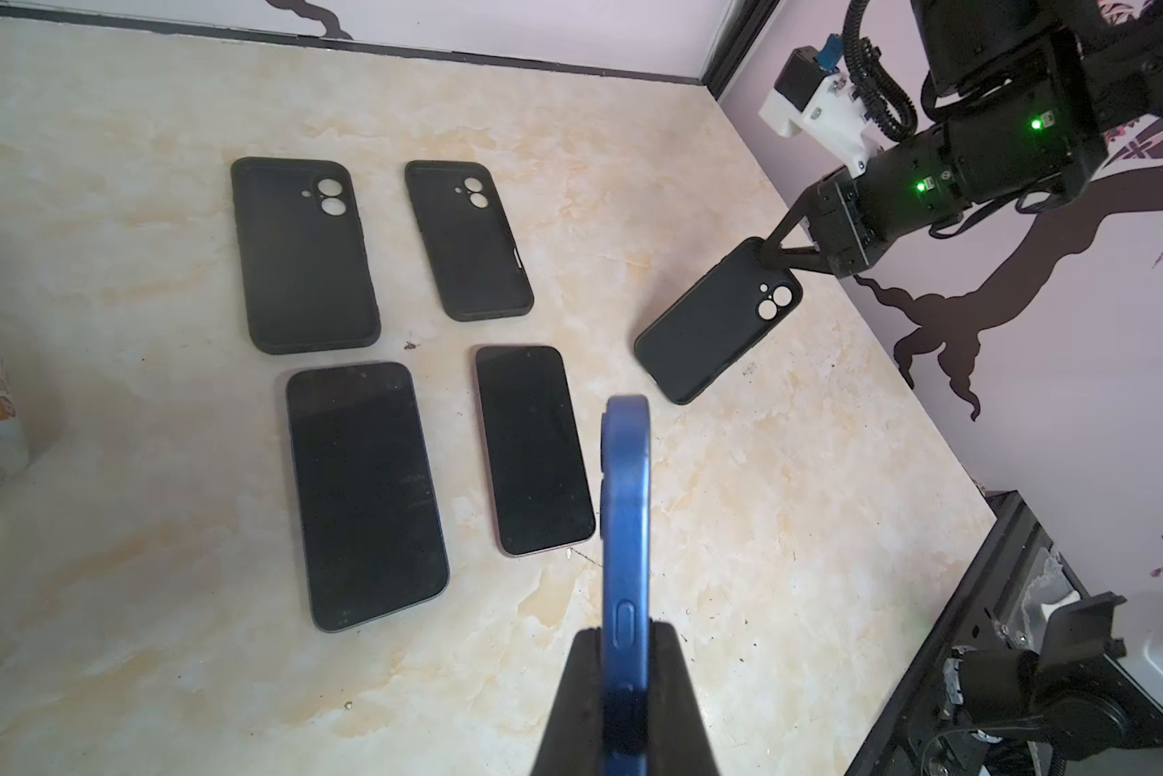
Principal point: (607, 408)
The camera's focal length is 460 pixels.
Relative to the camera, what is the 3D location of the blue-edged phone? Give three values in mm along the axes x right, y down, z forward.
Answer:
(1, 4, 74)
